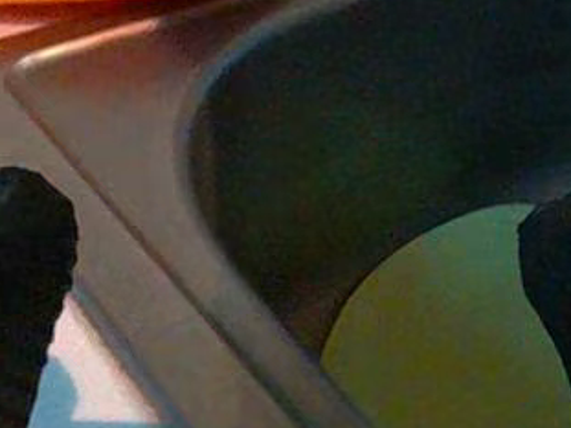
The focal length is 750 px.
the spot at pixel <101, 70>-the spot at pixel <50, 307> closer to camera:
the spot at pixel <50, 307>
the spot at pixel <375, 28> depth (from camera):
325 millimeters
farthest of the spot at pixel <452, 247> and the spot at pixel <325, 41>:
the spot at pixel <452, 247>
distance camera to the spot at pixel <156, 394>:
153 millimeters
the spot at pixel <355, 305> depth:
390 millimeters
